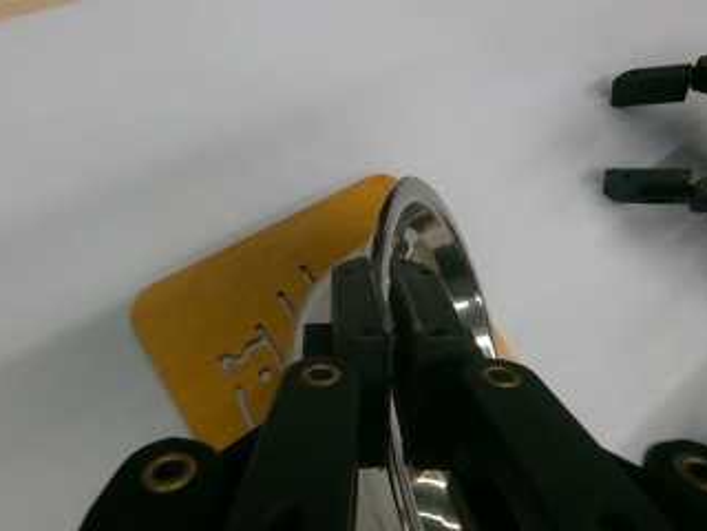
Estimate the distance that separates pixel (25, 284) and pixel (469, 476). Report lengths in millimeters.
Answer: Roughly 185 mm
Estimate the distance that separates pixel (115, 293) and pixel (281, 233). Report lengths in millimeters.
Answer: Roughly 74 mm
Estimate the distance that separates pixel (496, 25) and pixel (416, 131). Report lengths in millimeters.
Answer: Roughly 102 mm
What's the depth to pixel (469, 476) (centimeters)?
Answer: Roughly 7.4 cm
